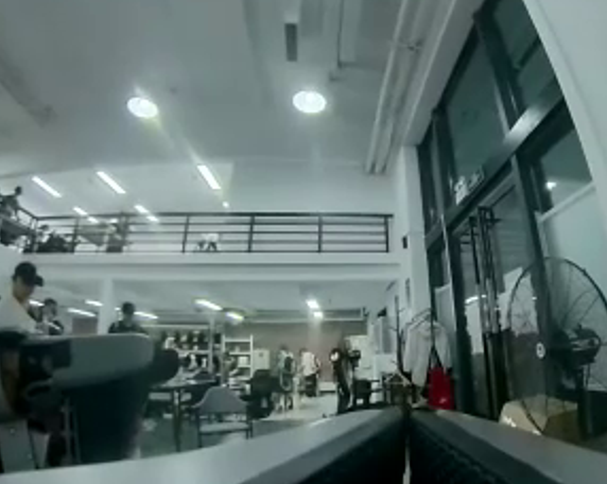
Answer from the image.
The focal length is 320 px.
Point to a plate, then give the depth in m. no plate visible
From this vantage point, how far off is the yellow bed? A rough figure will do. can't see any yellow bed
How much distance separates the camera from the spot at pixel (478, 162)? A rough figure will do. 3.3 meters
Measure the spot at pixel (493, 126) to the spot at pixel (487, 232), straight line. A rough figure will do. 1.2 meters
What's the as-the-crow-flies distance from the fan seen at (565, 334) to the spot at pixel (408, 132)? A rough figure will do. 4.8 meters
